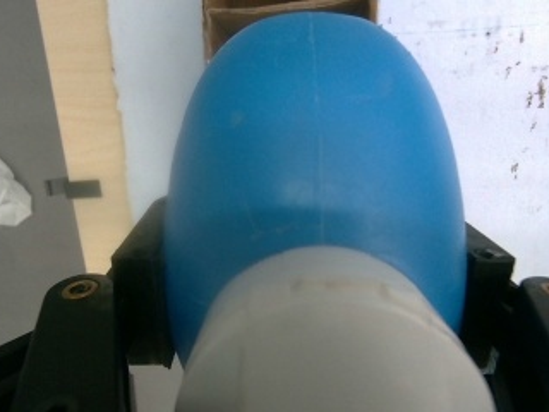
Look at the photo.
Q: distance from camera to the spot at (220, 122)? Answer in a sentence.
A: It's 7.5 centimeters away.
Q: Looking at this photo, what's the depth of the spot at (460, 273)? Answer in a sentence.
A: The depth is 7.9 centimeters.
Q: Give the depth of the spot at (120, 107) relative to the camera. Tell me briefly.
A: Roughly 39.6 centimeters from the viewpoint.
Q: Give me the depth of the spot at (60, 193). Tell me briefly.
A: Close to 44.8 centimeters.
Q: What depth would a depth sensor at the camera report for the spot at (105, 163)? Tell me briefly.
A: Maybe 42.6 centimeters.
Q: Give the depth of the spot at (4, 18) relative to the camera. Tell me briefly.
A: 98.1 centimeters from the camera.
